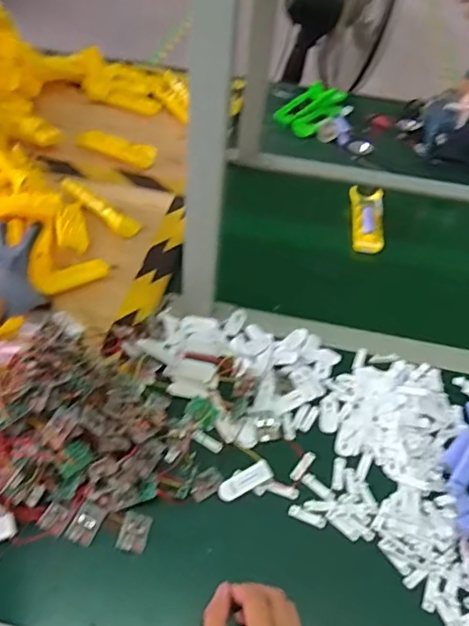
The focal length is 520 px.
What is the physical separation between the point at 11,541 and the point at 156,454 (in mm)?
162

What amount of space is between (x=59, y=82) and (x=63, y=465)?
90.4 centimetres

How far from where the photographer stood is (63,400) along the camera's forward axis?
1.772ft

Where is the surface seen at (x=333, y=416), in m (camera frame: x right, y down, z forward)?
(0.120, 0.125, 0.634)

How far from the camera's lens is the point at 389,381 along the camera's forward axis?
2.197 ft

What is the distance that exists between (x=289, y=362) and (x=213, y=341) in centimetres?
10.4

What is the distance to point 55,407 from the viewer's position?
53.6cm

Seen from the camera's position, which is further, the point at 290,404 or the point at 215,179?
the point at 290,404

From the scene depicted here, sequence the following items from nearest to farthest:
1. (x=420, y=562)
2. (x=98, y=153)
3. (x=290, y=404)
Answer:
(x=420, y=562) → (x=290, y=404) → (x=98, y=153)

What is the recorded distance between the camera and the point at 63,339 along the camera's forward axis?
599 millimetres

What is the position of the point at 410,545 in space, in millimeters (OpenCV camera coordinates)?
(179, 236, 539)

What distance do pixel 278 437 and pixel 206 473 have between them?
0.097 metres

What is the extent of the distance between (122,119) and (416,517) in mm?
919

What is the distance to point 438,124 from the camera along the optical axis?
1044 millimetres

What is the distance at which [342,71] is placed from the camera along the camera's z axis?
4.412ft

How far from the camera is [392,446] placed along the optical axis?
60.7 centimetres

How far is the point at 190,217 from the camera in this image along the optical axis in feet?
1.953

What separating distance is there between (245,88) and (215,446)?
0.661 meters

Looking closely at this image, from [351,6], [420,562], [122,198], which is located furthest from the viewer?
[351,6]

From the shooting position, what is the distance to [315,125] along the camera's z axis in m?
1.103

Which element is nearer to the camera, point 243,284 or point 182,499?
point 182,499

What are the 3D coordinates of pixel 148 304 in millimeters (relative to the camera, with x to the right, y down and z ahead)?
(-120, -12, 724)
